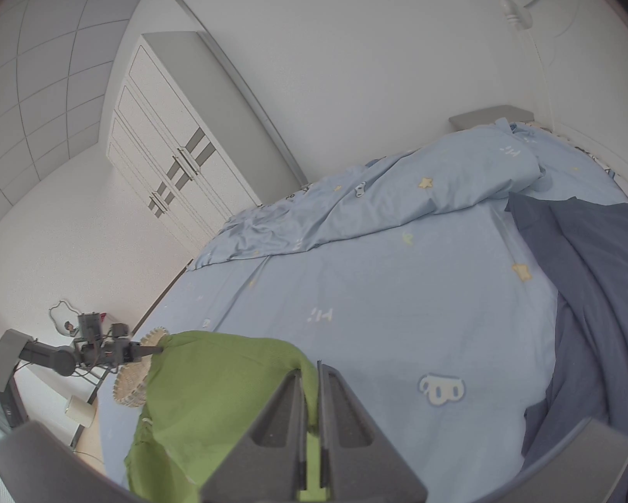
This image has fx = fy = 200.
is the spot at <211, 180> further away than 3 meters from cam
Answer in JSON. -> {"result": false}
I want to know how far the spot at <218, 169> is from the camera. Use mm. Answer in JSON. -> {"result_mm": 1211}
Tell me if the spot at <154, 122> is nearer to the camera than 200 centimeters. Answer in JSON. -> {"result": true}
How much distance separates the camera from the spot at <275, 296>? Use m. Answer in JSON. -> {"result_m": 0.465}
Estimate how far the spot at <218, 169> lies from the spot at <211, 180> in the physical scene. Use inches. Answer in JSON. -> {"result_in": 5.1}
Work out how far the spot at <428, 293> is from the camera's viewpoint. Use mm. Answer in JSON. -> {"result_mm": 271}
